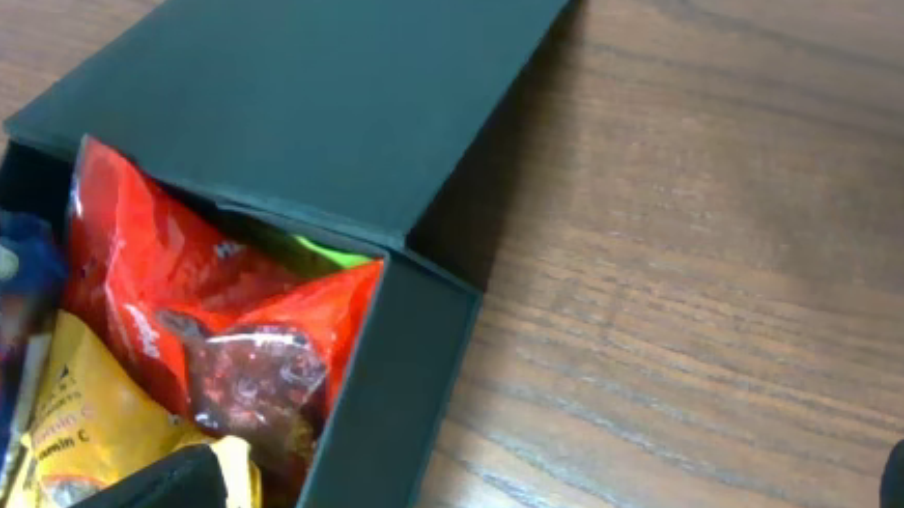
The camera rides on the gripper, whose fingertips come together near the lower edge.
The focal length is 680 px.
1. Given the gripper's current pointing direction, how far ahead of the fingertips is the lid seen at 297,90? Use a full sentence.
To be level with the lid seen at 297,90, the gripper must still advance 20.7cm.
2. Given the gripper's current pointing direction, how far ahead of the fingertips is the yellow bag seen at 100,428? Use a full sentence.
To be level with the yellow bag seen at 100,428, the gripper must still advance 12.4cm.
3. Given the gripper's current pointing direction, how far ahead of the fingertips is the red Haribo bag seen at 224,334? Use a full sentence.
To be level with the red Haribo bag seen at 224,334, the gripper must still advance 12.6cm.
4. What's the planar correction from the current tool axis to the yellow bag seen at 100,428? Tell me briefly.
Go 16.5cm to the left and 9.1cm down.
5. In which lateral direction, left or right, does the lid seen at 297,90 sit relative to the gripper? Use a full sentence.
The lateral correction needed for the lid seen at 297,90 is to the left.
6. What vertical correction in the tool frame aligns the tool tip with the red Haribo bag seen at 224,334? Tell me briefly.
Move the gripper 5.2cm down.
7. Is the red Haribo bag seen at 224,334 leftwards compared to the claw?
Yes.
